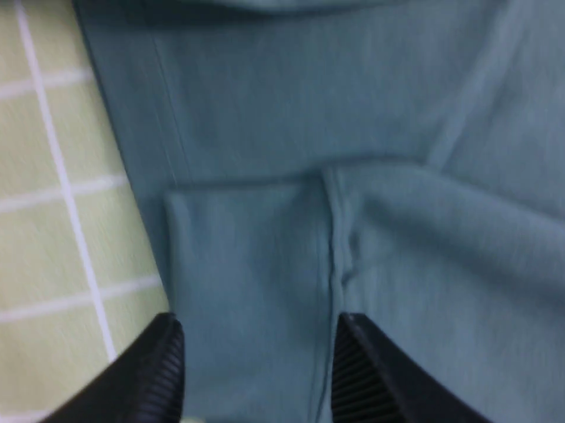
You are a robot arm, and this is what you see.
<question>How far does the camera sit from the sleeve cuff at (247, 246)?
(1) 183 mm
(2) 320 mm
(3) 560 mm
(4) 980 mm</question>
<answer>1</answer>
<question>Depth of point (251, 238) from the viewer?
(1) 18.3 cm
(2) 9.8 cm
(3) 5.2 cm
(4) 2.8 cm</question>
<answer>1</answer>
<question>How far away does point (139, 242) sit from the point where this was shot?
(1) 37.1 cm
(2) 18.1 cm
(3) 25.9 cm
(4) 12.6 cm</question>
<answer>2</answer>
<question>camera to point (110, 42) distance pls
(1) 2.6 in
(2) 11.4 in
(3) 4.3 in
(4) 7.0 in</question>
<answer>4</answer>
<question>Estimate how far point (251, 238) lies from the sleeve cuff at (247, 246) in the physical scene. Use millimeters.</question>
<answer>3 mm</answer>
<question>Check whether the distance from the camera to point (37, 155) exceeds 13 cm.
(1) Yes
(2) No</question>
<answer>1</answer>
